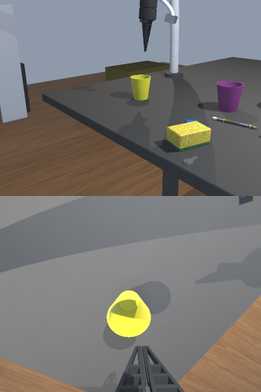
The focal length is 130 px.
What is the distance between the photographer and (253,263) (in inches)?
10.19

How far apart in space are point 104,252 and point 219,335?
0.336 m

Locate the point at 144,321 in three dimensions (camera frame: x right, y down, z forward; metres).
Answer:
(0.025, 0.049, 0.223)

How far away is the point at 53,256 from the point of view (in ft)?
0.824

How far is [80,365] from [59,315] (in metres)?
0.152

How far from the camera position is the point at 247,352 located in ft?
4.753

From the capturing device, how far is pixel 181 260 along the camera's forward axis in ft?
0.839

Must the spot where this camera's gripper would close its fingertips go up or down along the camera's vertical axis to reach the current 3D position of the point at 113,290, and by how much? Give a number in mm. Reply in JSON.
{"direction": "up", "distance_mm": 55}

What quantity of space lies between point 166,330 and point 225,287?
0.161 m

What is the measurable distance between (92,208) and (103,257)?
3.39 inches

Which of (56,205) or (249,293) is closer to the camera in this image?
(56,205)

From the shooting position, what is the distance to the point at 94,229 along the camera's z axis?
0.237 m

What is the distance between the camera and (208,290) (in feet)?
0.905

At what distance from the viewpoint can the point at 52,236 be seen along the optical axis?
240 millimetres

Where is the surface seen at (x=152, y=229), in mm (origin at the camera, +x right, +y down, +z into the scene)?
(42, -122, 238)

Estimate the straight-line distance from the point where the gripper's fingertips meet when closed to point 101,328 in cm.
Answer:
21.0

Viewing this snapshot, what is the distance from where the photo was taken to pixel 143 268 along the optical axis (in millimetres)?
260

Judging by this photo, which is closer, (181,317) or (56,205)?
(56,205)

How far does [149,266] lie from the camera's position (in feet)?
0.850

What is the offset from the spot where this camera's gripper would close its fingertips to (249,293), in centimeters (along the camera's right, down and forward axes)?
(25.4, -5.0, 16.7)

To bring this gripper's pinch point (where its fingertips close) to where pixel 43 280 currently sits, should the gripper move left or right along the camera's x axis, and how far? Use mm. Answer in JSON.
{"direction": "left", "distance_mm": 195}

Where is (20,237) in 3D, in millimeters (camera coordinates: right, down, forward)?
(-212, -107, 241)

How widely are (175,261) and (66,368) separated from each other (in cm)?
38.8

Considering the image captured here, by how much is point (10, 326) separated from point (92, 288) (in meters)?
0.226
